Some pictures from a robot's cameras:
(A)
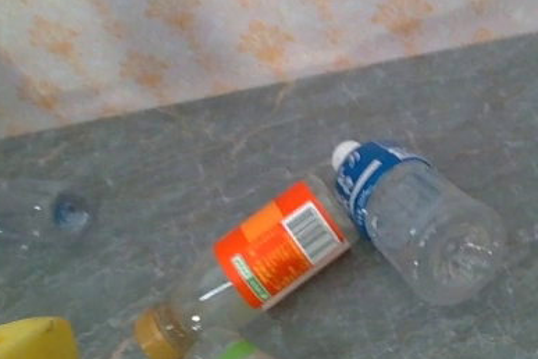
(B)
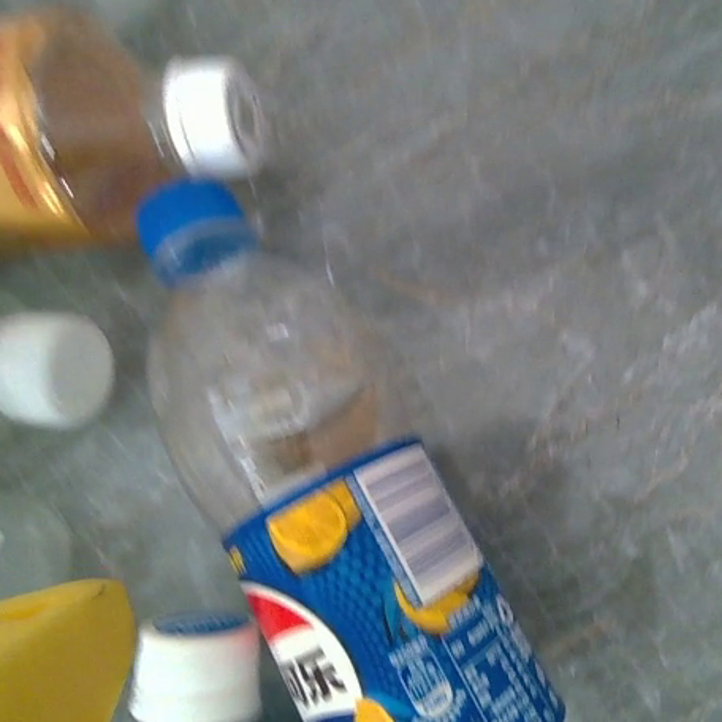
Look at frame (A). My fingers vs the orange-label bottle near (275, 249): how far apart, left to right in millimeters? 44 to the left
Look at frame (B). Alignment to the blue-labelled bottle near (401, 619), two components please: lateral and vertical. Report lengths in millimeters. 8 to the left; 36 down
